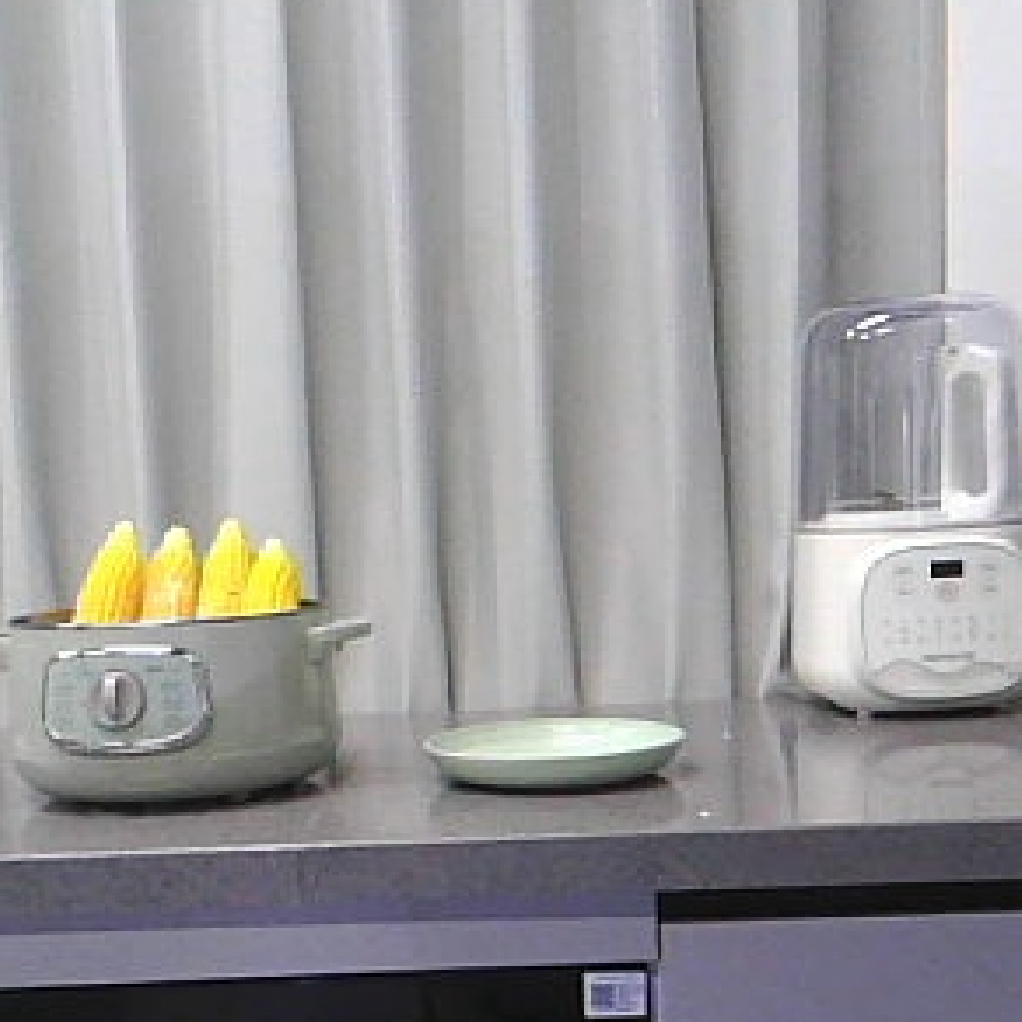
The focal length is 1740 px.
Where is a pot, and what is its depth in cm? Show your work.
Pixel: (134, 712)
Endpoints: (7, 711), (333, 698)
Span in the image = √((333 - 7)² + (711 - 698)²) = 326 px
Real span ≈ 23.2 cm
Distance from the camera = focal length · real span / span in the image = 1740 · 23.2 / 326 = 123.8 cm
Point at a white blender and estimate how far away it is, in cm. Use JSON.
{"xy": [911, 537], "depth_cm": 150.7}
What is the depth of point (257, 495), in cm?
170.0
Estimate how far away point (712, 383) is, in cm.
169.1
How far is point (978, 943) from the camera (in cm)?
103.8
